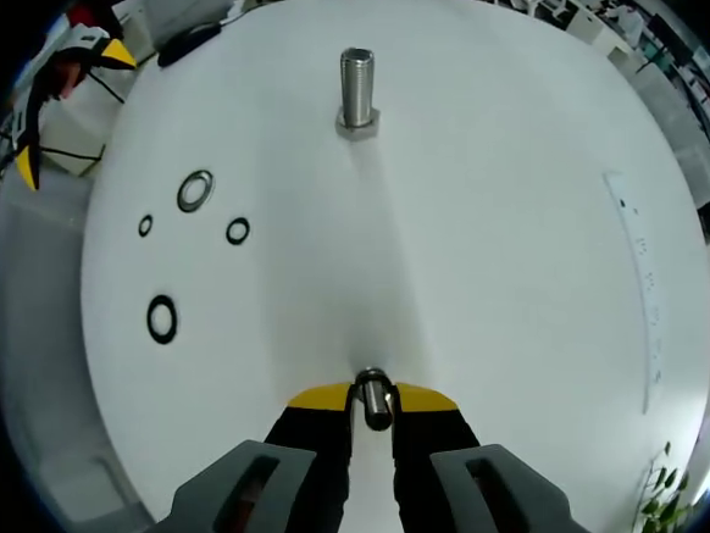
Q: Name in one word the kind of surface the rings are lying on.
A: Table
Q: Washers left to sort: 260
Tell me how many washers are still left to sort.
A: 260 washers
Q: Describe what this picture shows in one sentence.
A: A gripper holds a small metal part above a white table where several rings lie near a bolt standing upright.
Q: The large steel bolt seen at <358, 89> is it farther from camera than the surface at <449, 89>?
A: no
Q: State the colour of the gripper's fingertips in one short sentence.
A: The gripper's fingertips are yellow.
